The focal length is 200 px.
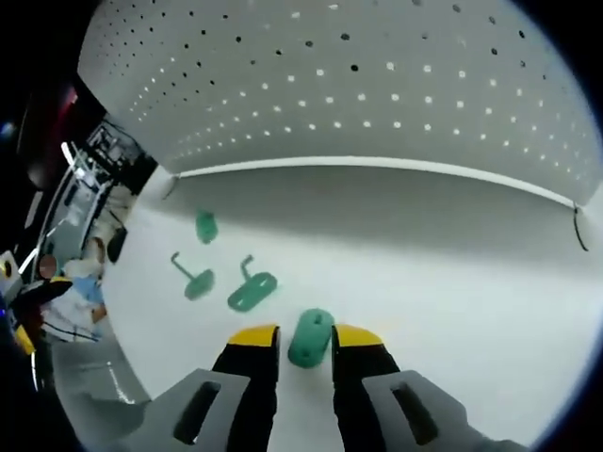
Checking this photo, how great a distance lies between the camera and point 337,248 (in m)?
0.157

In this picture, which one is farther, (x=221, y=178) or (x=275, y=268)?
(x=221, y=178)

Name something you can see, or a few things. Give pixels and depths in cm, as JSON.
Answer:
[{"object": "counter", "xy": [452, 273], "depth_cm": 11.4}, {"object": "mounting plate", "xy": [377, 85], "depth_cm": 10.7}, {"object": "green hook assembly", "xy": [310, 336], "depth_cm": 12.5}]

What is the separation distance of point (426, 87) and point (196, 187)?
32.9 cm

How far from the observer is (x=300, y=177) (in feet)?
0.687

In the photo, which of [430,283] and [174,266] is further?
[174,266]

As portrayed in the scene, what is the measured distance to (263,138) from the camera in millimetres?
197

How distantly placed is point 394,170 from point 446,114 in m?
0.079

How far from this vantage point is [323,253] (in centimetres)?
15.8

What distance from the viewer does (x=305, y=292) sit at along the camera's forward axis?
5.83 inches

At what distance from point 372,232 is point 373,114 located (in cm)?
9.6

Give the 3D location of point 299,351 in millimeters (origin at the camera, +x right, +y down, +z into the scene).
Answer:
(-4, 83, 122)

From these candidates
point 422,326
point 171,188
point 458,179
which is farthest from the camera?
point 171,188

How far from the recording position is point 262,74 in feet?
0.402

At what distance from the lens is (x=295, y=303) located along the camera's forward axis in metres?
0.147

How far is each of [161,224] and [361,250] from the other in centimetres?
32.9

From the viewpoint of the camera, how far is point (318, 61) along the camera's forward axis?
103 mm

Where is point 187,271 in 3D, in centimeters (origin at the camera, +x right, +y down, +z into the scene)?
(-14.2, 4.6, 20.7)
